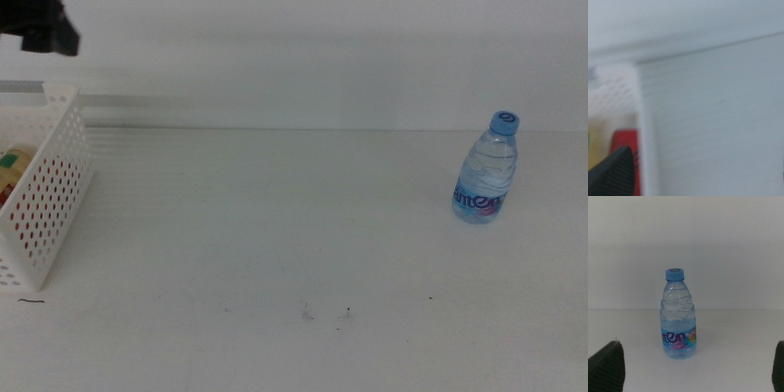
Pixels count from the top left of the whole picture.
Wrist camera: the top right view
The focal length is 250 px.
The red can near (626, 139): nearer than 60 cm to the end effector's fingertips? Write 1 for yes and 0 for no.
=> 1
